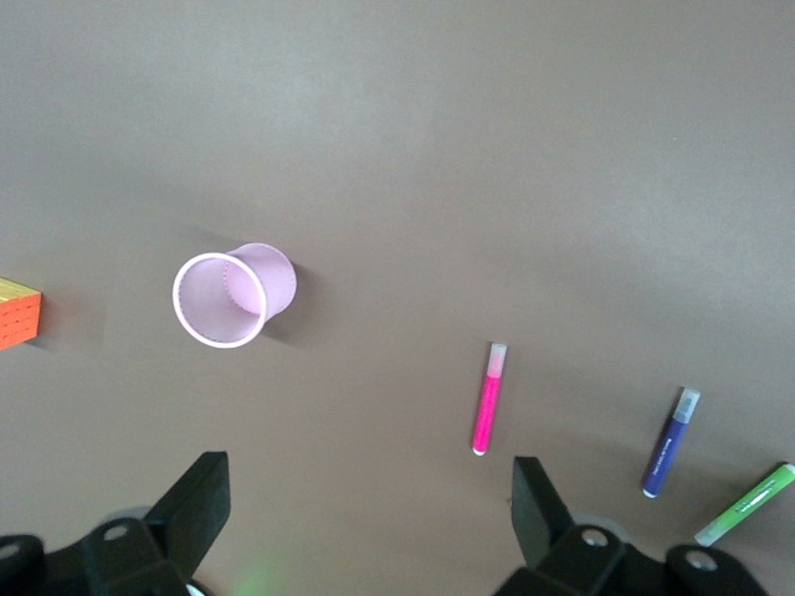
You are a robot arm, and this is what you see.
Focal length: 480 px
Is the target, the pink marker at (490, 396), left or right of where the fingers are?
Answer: Right
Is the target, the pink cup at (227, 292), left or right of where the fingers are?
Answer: Left
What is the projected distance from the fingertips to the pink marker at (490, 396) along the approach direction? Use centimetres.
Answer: 35.7 centimetres
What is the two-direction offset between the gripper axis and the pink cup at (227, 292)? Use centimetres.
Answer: 18.1 centimetres to the left and 4.2 centimetres up
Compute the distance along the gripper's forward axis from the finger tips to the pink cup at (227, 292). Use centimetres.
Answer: 36.9 centimetres
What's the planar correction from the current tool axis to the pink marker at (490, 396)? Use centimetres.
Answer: 10.7 centimetres to the right and 7.1 centimetres down
